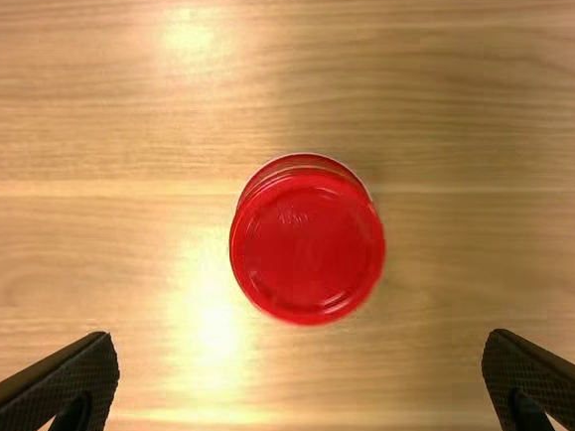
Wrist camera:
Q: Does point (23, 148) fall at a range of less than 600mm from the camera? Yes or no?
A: yes
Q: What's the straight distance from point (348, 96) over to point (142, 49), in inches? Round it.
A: 5in
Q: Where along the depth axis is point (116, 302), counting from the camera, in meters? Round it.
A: 0.27m
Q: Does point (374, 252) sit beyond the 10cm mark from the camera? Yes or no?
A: yes
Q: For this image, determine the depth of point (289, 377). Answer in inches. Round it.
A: 11in
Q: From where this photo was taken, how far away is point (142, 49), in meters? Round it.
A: 0.26m
